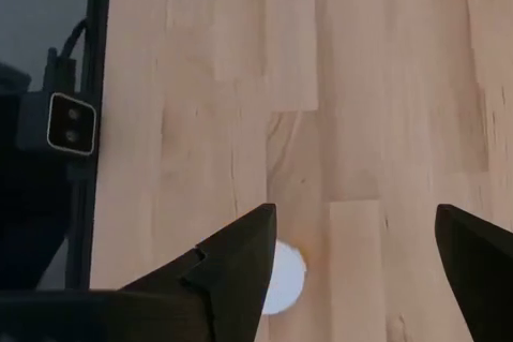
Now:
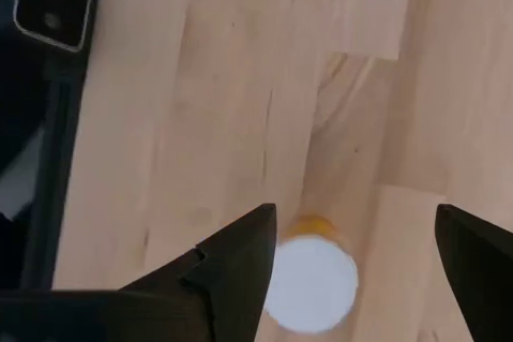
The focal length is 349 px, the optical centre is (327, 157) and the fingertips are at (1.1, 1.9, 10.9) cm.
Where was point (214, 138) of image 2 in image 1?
[195, 195]
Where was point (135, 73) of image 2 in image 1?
[132, 161]
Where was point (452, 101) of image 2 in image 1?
[366, 129]
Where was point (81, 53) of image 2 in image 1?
[93, 154]
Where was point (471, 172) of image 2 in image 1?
[394, 178]
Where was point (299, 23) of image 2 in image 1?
[243, 100]
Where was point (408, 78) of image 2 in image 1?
[329, 120]
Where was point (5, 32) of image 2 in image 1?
[41, 151]
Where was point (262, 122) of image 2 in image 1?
[229, 175]
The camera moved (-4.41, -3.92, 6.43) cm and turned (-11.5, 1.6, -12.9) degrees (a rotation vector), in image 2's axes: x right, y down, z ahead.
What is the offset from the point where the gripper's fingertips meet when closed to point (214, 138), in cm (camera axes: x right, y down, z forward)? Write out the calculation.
Match in image 1: (195, 195)
Lens distortion: small
With the camera's turn undone = (195, 195) rotated by (11.5, -1.6, 12.9) degrees = (186, 93)
Disparity in y = 93 - 138 = -45 px
Pixels from centre = 93 - 157 = -64 px
Depth = (focal length * move down - pixels from centre * move ahead) / disparity = (349 * (-3.92) - (-64) * 6.43) / (-45) = (-1368.08 - (-411.52)) / (-45) = -956.56 / (-45) = 21.3 cm
Right of the camera = (x - centre x) * depth / focal length = (214 - 327) * 21.3 / 349 = -6.9 cm
Down from the camera = (y - centre y) * depth / focal length = (138 - 157) * 21.3 / 349 = -1.2 cm
Offset = (right, down, depth) - fingertips = (-6.9, -1.2, 21.3) - (1.1, 1.9, 10.9) = (-8.0, -3.1, 10.4) cm
Between the fingers? no
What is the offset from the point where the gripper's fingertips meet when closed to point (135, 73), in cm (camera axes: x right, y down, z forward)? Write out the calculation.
Match in image 1: (132, 161)
Lens distortion: small
With the camera's turn undone = (132, 161) rotated by (11.5, -1.6, 12.9) degrees = (125, 43)
Disparity in y = 43 - 73 = -30 px
Pixels from centre = 43 - 157 = -114 px
Depth = (focal length * move down - pixels from centre * move ahead) / disparity = (349 * (-3.92) - (-114) * 6.43) / (-30) = (-1368.08 - (-733.02)) / (-30) = -635.06 / (-30) = 21.2 cm
Right of the camera = (x - centre x) * depth / focal length = (135 - 327) * 21.2 / 349 = -11.7 cm
Down from the camera = (y - centre y) * depth / focal length = (73 - 157) * 21.2 / 349 = -5.1 cm
Offset = (right, down, depth) - fingertips = (-11.7, -5.1, 21.2) - (1.1, 1.9, 10.9) = (-12.8, -7.0, 10.3) cm
Between the fingers? no
